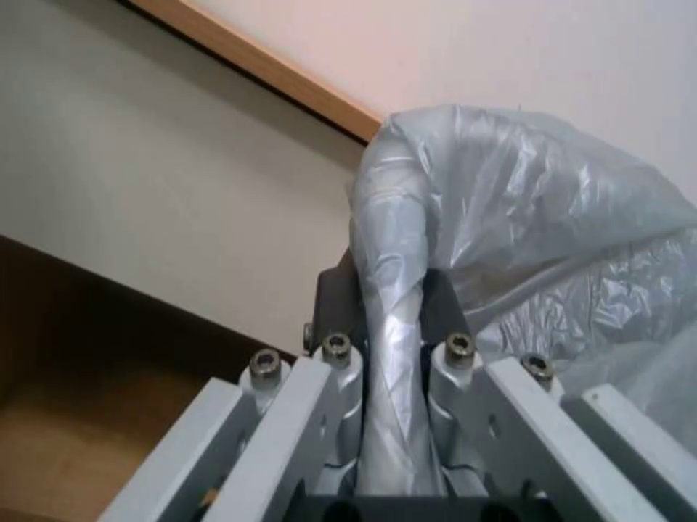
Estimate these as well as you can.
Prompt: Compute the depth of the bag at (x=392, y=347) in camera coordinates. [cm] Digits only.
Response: 10.1

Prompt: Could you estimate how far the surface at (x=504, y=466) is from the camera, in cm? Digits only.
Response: 7.9

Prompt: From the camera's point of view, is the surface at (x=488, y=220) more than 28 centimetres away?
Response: No.

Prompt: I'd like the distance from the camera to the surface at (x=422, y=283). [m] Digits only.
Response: 0.122

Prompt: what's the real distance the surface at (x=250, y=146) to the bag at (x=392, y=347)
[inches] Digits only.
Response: 6.9

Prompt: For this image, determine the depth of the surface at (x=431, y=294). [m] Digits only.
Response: 0.118

